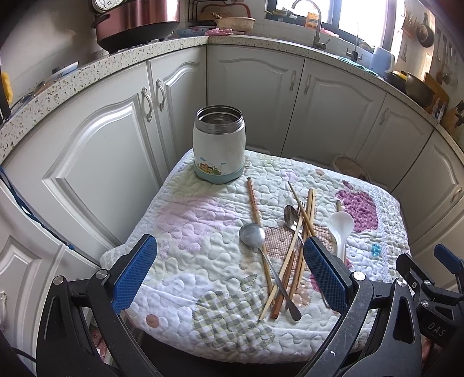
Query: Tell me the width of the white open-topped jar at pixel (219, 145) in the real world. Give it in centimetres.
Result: 9.4 centimetres
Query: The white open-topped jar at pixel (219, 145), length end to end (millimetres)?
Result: 154 millimetres
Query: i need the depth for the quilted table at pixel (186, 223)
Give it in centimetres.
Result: 29.3 centimetres
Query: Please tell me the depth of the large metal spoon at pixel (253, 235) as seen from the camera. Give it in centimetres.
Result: 28.0 centimetres
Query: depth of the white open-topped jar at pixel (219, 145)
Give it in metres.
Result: 0.289 metres
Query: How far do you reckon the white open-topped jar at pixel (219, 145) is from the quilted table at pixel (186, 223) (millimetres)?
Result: 142 millimetres
